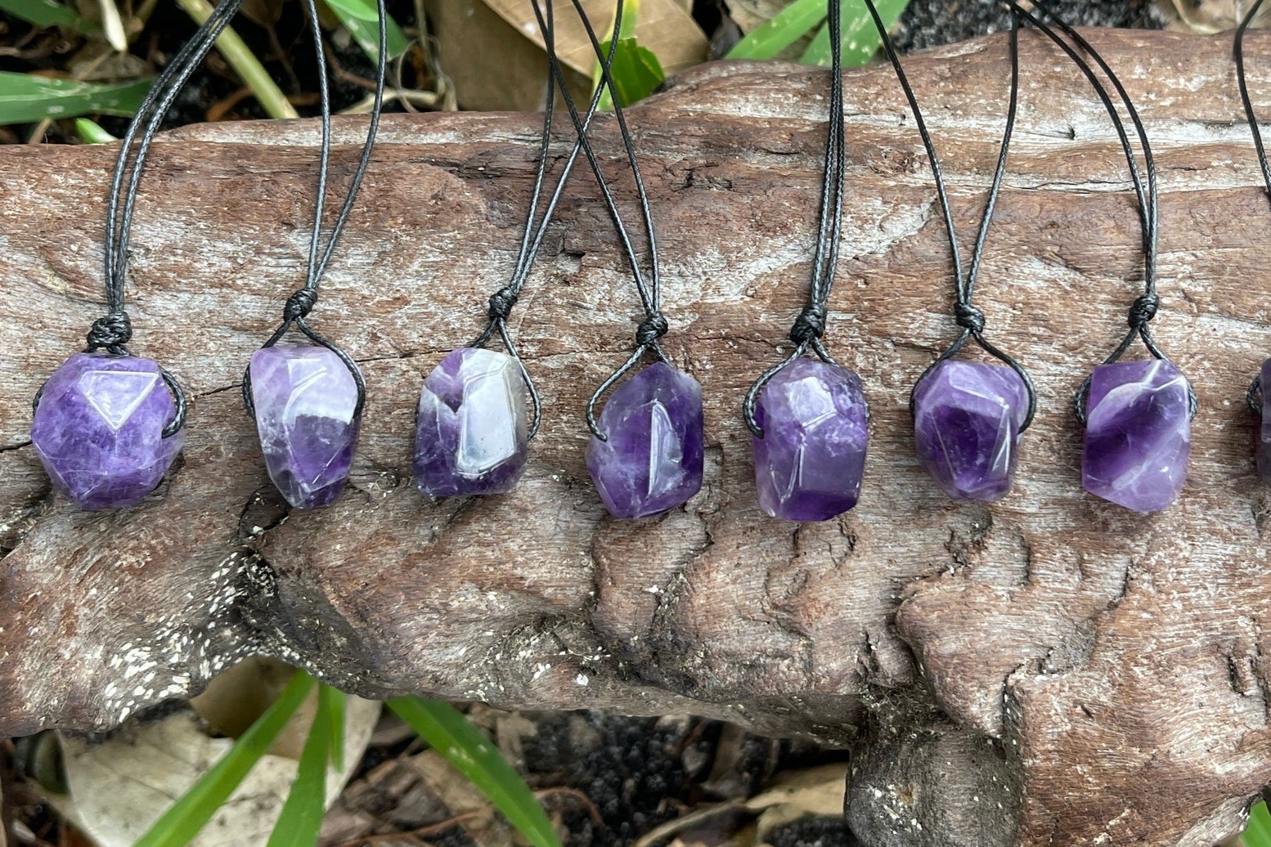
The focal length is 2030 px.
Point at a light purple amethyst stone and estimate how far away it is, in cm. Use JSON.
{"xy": [810, 441], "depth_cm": 27.0}
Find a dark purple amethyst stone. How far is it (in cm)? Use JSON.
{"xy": [105, 428], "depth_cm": 26.9}
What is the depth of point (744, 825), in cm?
37.2
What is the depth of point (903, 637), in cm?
27.4
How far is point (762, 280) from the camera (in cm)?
28.6
